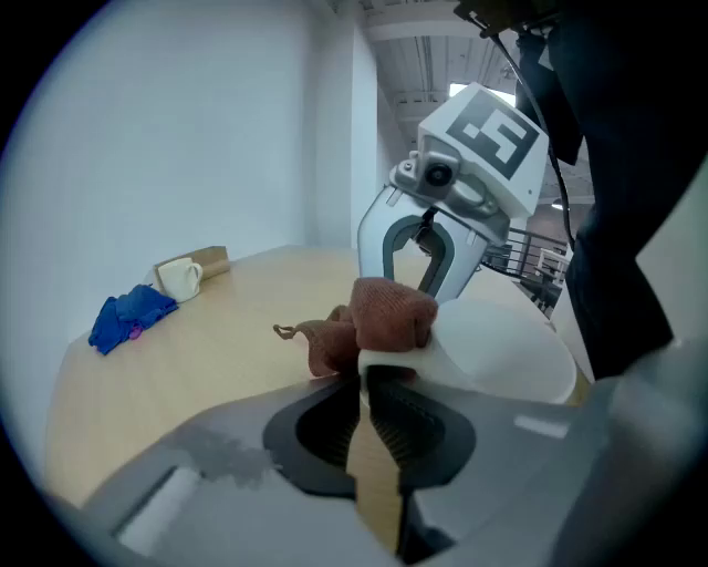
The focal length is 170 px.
Report the depth value at the spot at pixel (383, 349). About 0.096 m.
I need to know: is the spot at pixel (440, 222) over 0.22 m from the camera? Reply YES or NO. NO.
Where along the depth axis is the spot at pixel (410, 199), counting from the camera? About 0.110 m.
dist the spot at pixel (410, 199) to the spot at pixel (426, 227)? About 0.024 m.
0.05 m — is the spot at pixel (426, 227) closer than that to the camera? Reply YES or NO. NO.
Measure how far the spot at pixel (440, 222) and the spot at pixel (374, 238) are from each other. About 0.051 m.
Tell me if the spot at pixel (374, 238) is beyond 0.2 m from the camera. Reply YES or NO. NO.
